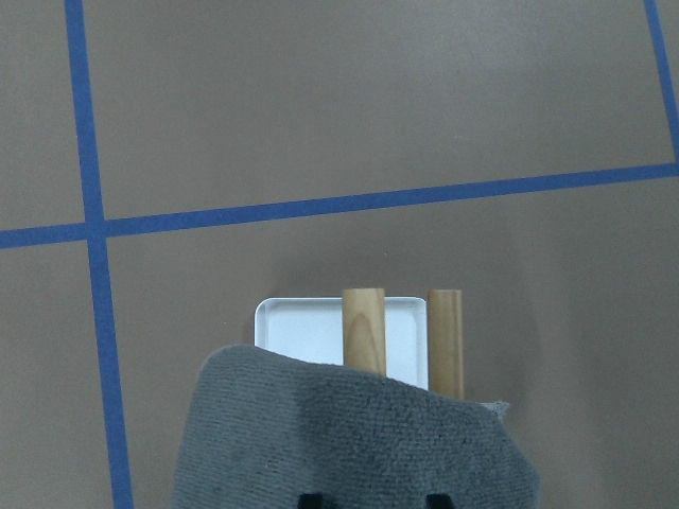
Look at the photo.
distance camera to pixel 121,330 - 27.7 cm
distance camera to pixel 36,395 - 26.6 cm
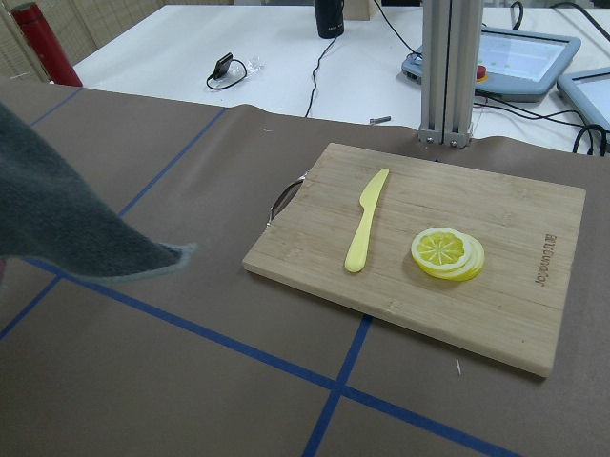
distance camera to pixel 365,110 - 90.5 cm
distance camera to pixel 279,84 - 104.2 cm
